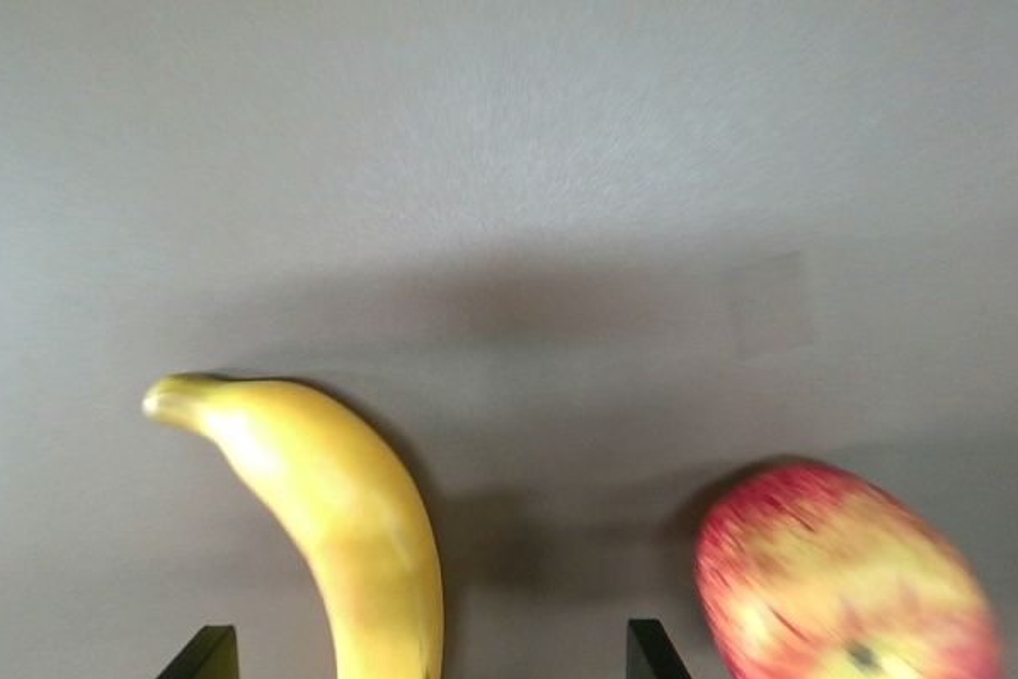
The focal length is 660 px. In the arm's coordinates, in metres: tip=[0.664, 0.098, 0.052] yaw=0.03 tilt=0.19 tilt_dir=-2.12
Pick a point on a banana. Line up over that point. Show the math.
Banana: pixel (354, 518)
Where the gripper would land: (467, 526)
Offset right in the picture ≈ -0.028 m
Offset up in the picture ≈ 0.018 m
Picture right, in the arm's axes = (cos(yaw), sin(yaw)) = (cos(0.03), sin(0.03)) = (1.000, 0.030)
Picture up, in the arm's axes = (-sin(yaw), cos(yaw)) = (-0.030, 1.000)
Move = offset right × picture right + offset up × picture up = -0.028 × (1.000, 0.030) + 0.018 × (-0.030, 1.000) = (-0.029, 0.017) m
Target = tip + move = (0.664, 0.098) + (-0.029, 0.017) = (0.635, 0.115) m
Length of the move = √((-0.029)² + 0.017²) = 0.034 m
Lined up to begin with (within 0.02 m)? 0.034 ≥ 0.02, so no
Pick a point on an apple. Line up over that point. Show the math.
Apple: pixel (848, 628)
Where the gripper would land: (467, 526)
Offset right in the picture ≈ 0.099 m
Offset up in the picture ≈ 0.005 m, after correcting for the viewing angle (in raw pixels, the point is below the landing spot)
Picture right, in the arm's axes = (cos(yaw), sin(yaw)) = (cos(0.03), sin(0.03)) = (1.000, 0.030)
Picture up, in the arm's axes = (-sin(yaw), cos(yaw)) = (-0.030, 1.000)
Move = offset right × picture right + offset up × picture up = 0.099 × (1.000, 0.030) + 0.005 × (-0.030, 1.000) = (0.099, 0.008) m
Target = tip + move = (0.664, 0.098) + (0.099, 0.008) = (0.763, 0.106) m
Length of the move = √(0.099² + 0.008²) = 0.099 m
Lined up to begin with (within 0.02 m)? 0.099 ≥ 0.02, so no
